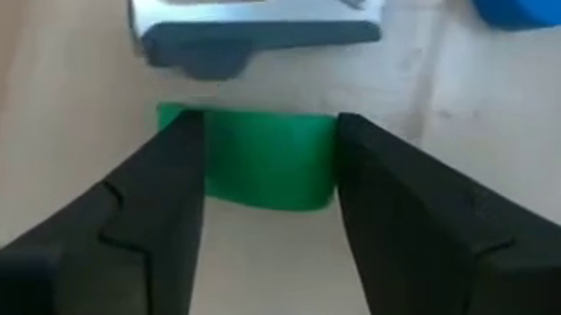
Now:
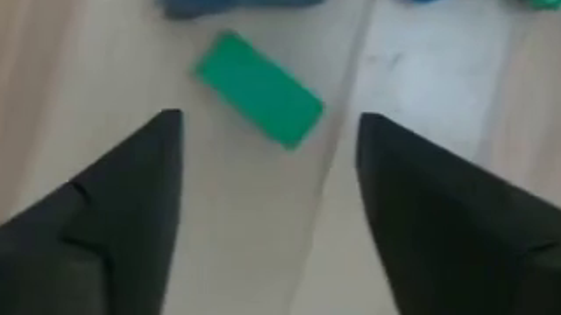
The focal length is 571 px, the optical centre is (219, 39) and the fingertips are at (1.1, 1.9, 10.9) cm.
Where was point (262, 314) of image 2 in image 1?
out of view
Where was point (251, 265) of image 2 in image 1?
out of view
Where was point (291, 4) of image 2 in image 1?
[332, 43]
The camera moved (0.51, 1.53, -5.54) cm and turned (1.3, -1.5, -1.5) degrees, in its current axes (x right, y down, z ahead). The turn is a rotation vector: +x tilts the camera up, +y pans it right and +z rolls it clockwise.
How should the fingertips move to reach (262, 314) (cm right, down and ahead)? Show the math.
Same point in image 1: out of view, so can't triangulate
Depth by eye ≈ 17.7 cm
Right of the camera = (x - centre x) × depth / focal length = (262 - 219) × 17.7 / 571 = 1.3 cm
Down from the camera = (y - centre y) × depth / focal length = (314 - 39) × 17.7 / 571 = 8.5 cm
From the fingertips = (right, down, depth) - fingertips = (1.3, 8.5, 17.7) - (1.1, 1.9, 10.9) = (0.2, 6.6, 6.8) cm
If I closed now, would that point be between the fingertips? no
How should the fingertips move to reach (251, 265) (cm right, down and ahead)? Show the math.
Same point in image 1: out of view, so can't triangulate
Depth by eye ≈ 17.8 cm
Right of the camera = (x - centre x) × depth / focal length = (251 - 219) × 17.8 / 571 = 1.0 cm
Down from the camera = (y - centre y) × depth / focal length = (265 - 39) × 17.8 / 571 = 7.0 cm
From the fingertips = (right, down, depth) - fingertips = (1.0, 7.0, 17.8) - (1.1, 1.9, 10.9) = (-0.1, 5.1, 6.9) cm
If I closed now, would that point be between the fingertips? no
